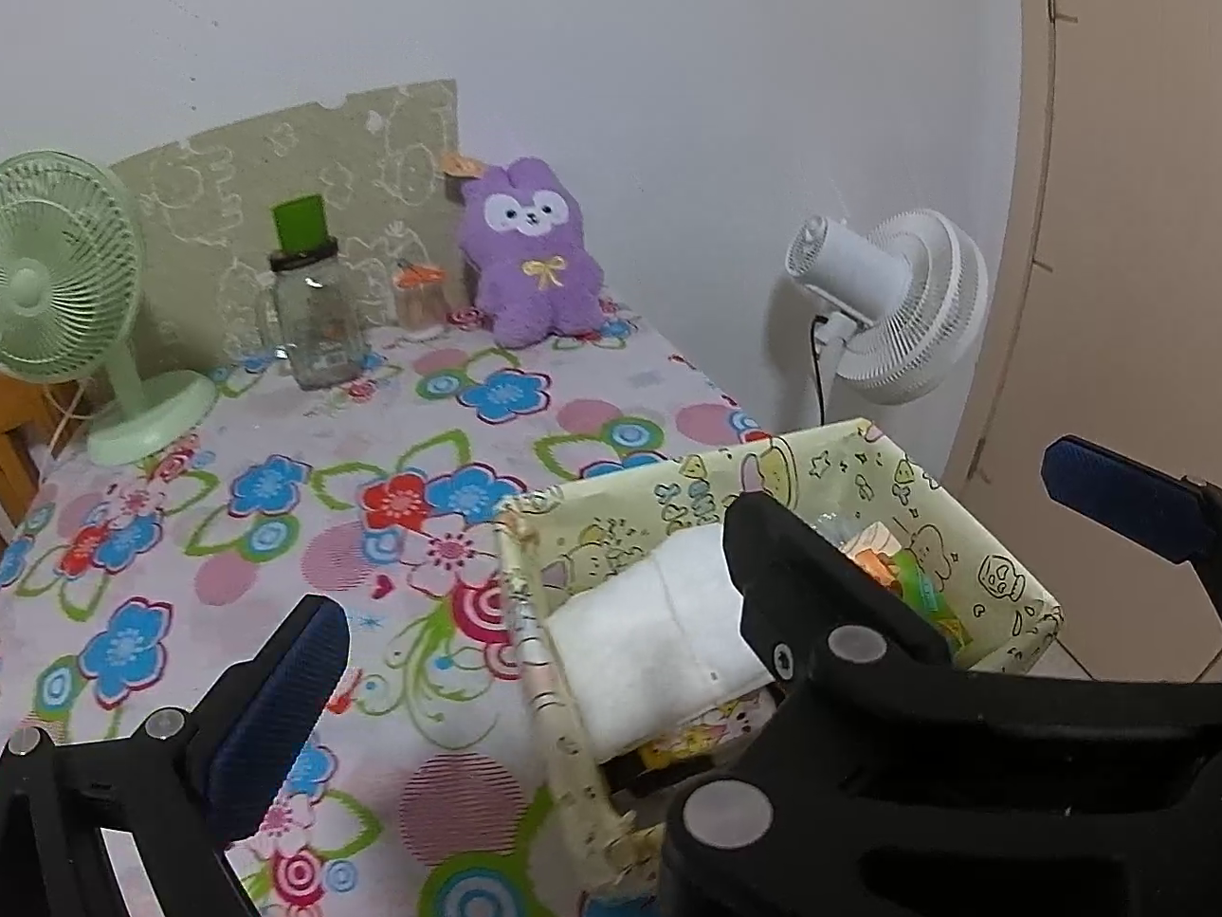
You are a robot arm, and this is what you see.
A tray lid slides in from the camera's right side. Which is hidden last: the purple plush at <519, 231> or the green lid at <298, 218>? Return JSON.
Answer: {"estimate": "the green lid"}
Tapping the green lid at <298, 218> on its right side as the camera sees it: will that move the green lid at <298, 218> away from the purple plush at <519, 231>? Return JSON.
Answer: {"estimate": "yes"}
